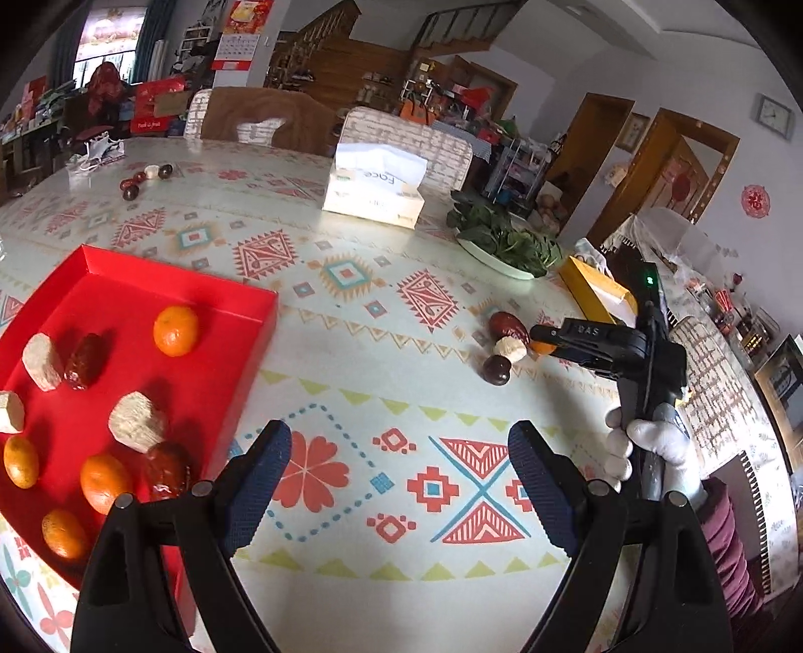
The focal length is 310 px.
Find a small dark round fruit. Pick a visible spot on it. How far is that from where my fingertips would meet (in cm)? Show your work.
Where the fingertips would meet: at (400, 419), depth ≈ 13.1 cm
Small dark round fruit: at (497, 365), depth ≈ 26.4 cm
Forward = object depth − fingertip depth = 26.4 − 13.1 = 13.3 cm
Right of the fingertips ≈ 8.6 cm
Down from the fingertips ≈ -1.1 cm
Total distance = √(forward² + right² + down²) = √(13.3² + 8.6² + (-1.1)²) = 15.9 cm
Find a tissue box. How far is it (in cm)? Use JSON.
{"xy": [383, 198], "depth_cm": 39.2}
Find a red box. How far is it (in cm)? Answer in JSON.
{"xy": [216, 384], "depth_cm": 18.0}
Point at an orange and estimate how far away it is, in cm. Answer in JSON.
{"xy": [176, 323], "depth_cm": 16.6}
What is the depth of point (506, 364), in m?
0.27
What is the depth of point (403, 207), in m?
0.41
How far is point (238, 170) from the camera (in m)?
0.43
